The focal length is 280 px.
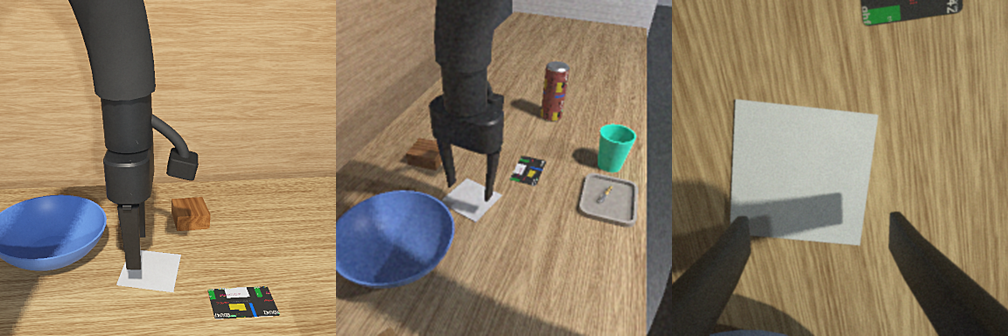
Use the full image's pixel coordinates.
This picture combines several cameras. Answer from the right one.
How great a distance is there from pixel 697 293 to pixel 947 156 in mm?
148

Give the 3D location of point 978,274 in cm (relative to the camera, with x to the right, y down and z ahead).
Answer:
(9.1, 7.0, 19.1)

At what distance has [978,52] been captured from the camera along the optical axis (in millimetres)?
163

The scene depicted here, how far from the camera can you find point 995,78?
0.17 metres

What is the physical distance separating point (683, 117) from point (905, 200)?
0.14m

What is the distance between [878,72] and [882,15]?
0.03 meters

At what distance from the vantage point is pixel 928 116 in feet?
0.55

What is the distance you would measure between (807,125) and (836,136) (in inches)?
0.69

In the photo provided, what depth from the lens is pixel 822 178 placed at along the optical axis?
16.8 cm

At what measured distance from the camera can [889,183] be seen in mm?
174

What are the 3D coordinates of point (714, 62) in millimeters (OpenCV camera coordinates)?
(-69, -58, 153)

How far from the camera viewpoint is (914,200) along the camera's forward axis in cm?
17.7

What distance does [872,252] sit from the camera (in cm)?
18.3

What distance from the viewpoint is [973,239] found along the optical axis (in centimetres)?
18.6
